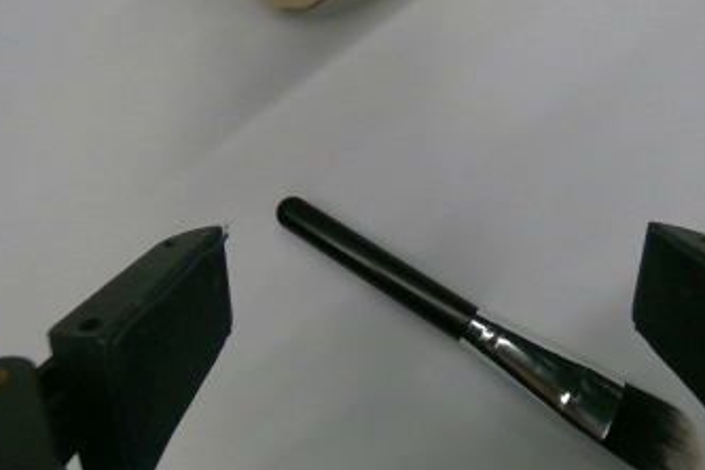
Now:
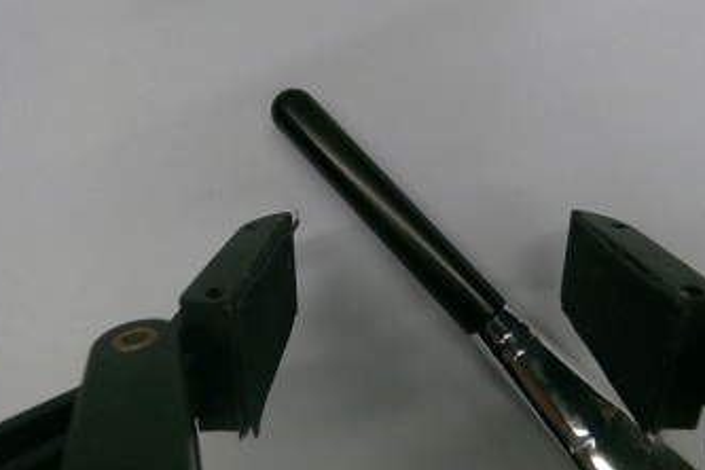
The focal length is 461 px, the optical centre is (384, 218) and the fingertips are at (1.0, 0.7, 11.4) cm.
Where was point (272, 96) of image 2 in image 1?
[275, 205]
